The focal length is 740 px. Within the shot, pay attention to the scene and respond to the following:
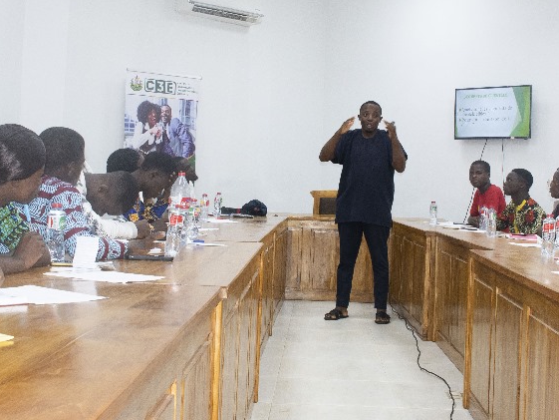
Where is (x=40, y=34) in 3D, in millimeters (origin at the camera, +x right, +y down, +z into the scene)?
(-1900, -1393, 6035)

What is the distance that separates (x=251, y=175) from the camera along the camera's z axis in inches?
286

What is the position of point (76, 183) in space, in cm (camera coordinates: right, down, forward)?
(-87, -11, 324)

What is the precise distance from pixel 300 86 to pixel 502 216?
2.96 metres

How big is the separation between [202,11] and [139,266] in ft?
16.5

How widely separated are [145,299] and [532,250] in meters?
2.34

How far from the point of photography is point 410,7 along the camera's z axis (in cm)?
742

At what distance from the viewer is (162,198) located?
4.51 metres

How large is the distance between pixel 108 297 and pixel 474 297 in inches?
80.8

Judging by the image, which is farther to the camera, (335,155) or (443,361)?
(335,155)

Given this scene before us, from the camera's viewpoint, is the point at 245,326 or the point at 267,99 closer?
the point at 245,326

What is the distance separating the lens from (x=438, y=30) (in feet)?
23.8

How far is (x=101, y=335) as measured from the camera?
119cm

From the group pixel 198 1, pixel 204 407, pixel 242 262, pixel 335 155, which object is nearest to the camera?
pixel 204 407

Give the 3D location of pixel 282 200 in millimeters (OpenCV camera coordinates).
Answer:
(33, -99, 7466)

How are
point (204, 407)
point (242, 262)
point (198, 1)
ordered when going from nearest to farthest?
point (204, 407)
point (242, 262)
point (198, 1)

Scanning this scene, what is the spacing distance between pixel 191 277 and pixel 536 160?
17.5 ft

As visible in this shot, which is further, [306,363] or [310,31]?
[310,31]

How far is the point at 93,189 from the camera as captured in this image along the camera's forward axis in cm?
409

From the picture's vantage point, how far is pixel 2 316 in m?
1.34

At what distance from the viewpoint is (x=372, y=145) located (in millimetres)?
5068

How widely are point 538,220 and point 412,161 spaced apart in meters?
2.63

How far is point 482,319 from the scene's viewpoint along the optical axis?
9.92ft
